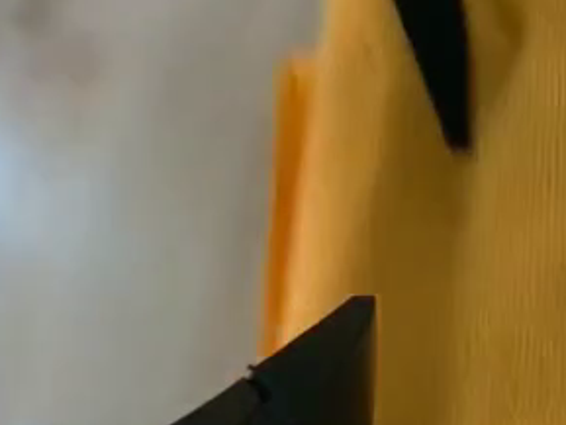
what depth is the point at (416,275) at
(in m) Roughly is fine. 0.13
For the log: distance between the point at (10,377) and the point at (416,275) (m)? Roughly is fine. 0.12
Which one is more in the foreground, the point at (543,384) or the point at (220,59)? point at (543,384)
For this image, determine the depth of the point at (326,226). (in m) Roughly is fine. 0.14
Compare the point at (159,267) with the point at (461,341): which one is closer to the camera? point at (461,341)
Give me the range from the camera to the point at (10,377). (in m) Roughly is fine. 0.19
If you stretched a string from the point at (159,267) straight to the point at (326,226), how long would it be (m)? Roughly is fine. 0.06
